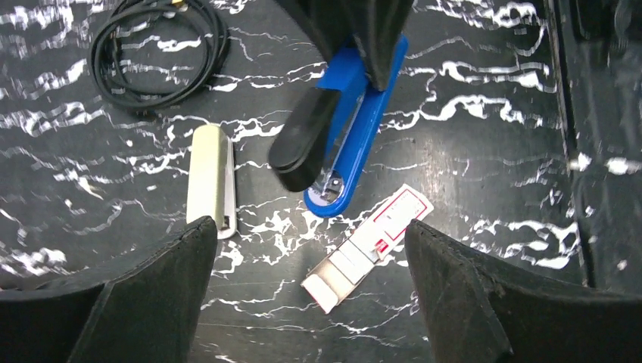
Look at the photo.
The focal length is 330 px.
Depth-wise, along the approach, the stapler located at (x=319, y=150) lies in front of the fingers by 6.0 cm.
